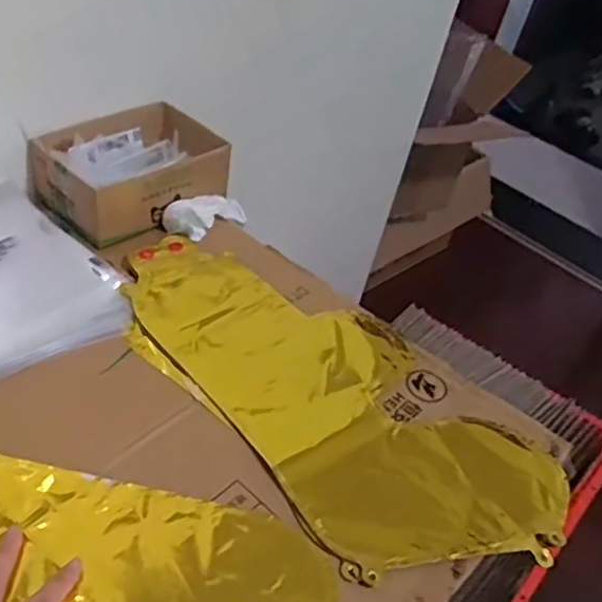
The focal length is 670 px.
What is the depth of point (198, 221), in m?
0.736
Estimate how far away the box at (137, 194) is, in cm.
74.2
